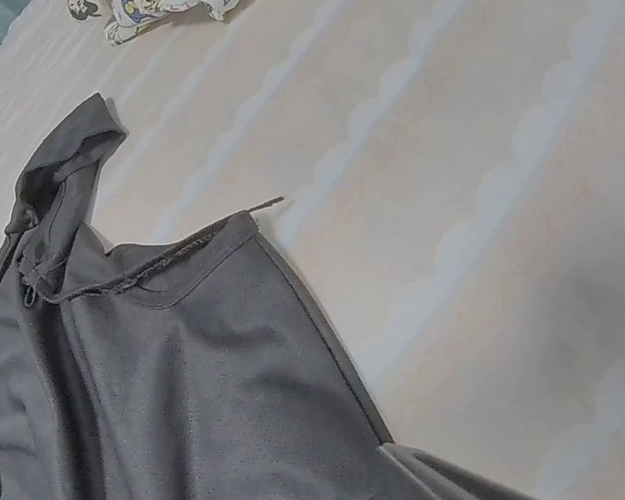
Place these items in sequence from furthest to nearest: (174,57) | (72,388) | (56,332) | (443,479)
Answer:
(174,57) > (56,332) > (72,388) > (443,479)

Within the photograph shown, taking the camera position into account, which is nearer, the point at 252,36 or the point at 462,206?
the point at 462,206

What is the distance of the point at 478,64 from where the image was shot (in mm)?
190

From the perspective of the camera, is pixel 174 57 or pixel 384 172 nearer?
pixel 384 172

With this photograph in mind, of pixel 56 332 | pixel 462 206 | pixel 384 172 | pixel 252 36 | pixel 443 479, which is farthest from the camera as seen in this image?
pixel 252 36

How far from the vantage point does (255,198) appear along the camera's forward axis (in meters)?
0.220

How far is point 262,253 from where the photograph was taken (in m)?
0.193

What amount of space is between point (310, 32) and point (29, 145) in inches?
15.03

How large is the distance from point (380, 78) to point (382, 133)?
36 millimetres

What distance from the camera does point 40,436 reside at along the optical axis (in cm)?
20.3

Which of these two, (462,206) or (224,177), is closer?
(462,206)

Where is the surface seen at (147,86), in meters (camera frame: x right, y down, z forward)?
(-0.135, -0.144, 0.321)

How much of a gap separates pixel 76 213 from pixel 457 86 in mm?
266

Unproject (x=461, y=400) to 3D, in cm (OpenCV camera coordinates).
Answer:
(5.5, 5.2, 14.5)

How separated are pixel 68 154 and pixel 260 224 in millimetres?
190

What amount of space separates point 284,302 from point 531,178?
0.113 m

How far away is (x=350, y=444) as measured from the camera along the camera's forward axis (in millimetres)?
146

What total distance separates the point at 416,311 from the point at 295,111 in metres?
0.131

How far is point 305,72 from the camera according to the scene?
240 mm

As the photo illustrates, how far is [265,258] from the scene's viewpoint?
19.1 cm

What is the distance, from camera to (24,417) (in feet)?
0.752

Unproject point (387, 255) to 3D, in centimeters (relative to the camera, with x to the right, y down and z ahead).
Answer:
(3.1, 0.2, 17.7)

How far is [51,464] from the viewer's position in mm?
187
